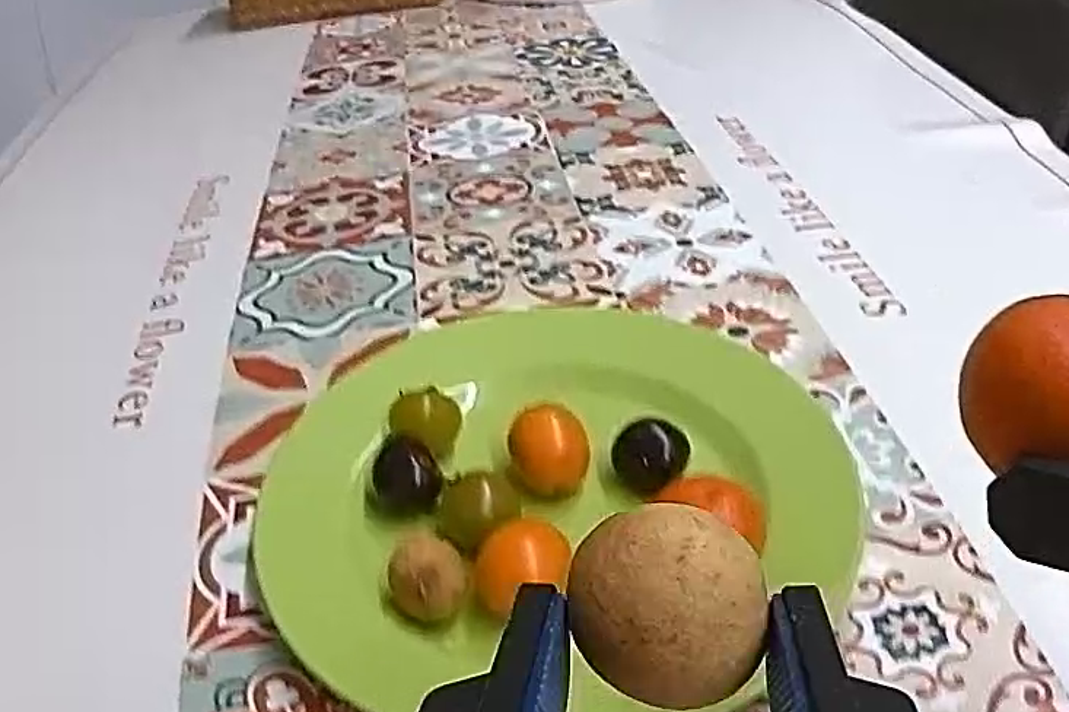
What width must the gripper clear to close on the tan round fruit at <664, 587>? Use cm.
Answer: Approx. 2.6 centimetres
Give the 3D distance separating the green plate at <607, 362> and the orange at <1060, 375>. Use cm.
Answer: Approx. 26.5 centimetres
